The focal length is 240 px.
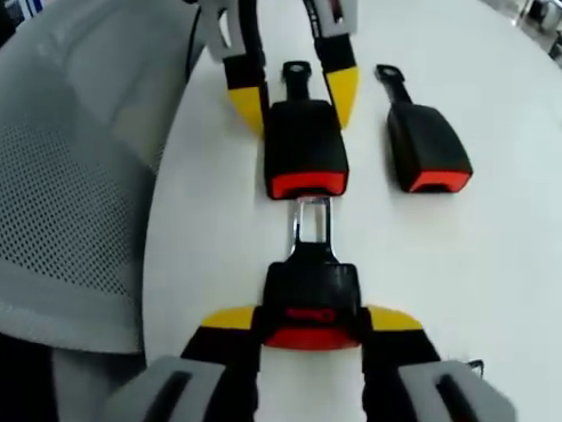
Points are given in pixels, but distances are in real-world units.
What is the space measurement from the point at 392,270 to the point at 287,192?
8.0 cm

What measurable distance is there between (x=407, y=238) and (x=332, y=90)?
10.6 centimetres

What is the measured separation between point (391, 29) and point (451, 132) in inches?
9.90

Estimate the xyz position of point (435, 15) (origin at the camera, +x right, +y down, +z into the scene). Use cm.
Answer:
(32.6, -42.5, 31.0)

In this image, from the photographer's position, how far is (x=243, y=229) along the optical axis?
152 mm

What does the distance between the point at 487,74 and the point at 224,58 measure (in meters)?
0.366

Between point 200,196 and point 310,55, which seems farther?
point 310,55

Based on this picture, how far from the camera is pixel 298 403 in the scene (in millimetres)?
106

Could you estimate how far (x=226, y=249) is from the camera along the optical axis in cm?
14.7

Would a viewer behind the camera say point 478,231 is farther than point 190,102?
No

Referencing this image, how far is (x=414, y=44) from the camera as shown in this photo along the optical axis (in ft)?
0.787

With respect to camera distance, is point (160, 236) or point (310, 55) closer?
point (160, 236)

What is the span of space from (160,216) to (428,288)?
0.187m

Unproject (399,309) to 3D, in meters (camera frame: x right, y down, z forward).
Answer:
(0.069, 0.059, 0.123)

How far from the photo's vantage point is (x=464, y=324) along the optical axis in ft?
0.364

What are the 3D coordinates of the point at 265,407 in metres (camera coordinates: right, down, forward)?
(-0.012, 0.114, 0.106)

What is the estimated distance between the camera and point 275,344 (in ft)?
0.350

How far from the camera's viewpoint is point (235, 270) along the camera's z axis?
14.1 centimetres

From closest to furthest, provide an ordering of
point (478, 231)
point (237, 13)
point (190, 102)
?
point (237, 13) → point (478, 231) → point (190, 102)

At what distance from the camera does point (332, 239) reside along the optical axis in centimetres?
14.2

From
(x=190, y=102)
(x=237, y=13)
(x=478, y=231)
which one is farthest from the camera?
(x=190, y=102)

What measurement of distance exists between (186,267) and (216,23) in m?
0.153

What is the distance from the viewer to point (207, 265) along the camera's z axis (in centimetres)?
14.4
